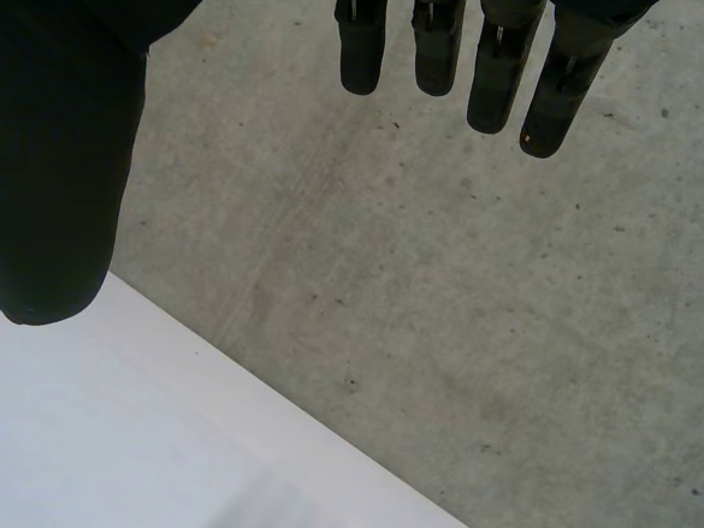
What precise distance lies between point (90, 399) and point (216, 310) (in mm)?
287

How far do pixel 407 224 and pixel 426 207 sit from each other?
0.035m

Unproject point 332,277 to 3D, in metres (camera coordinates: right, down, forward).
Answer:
(-0.028, 0.019, 0.693)

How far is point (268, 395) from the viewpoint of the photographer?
68.8 cm

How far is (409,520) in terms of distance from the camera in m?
0.585

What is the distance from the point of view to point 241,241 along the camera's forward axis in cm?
72.5

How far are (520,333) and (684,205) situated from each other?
25.5 centimetres

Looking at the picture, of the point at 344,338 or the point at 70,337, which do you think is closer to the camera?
the point at 70,337

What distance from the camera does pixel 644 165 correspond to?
59.9 centimetres

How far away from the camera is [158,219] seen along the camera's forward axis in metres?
0.756

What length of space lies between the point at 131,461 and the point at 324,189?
427 mm

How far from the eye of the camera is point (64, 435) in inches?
15.78

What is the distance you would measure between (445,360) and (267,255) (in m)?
0.301

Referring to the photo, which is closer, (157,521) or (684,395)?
(157,521)

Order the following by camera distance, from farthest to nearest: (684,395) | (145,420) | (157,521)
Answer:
(684,395), (145,420), (157,521)

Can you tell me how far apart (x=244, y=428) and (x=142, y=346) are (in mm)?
176

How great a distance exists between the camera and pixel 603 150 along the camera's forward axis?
609 mm

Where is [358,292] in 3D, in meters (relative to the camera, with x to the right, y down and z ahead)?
(0.009, 0.041, 0.685)

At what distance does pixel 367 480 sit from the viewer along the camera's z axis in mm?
617

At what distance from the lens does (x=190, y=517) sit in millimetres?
397

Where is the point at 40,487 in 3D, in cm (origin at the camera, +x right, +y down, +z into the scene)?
(-23.2, 16.6, 34.6)

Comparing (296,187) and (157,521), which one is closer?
(157,521)

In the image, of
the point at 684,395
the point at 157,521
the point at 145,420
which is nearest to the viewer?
the point at 157,521
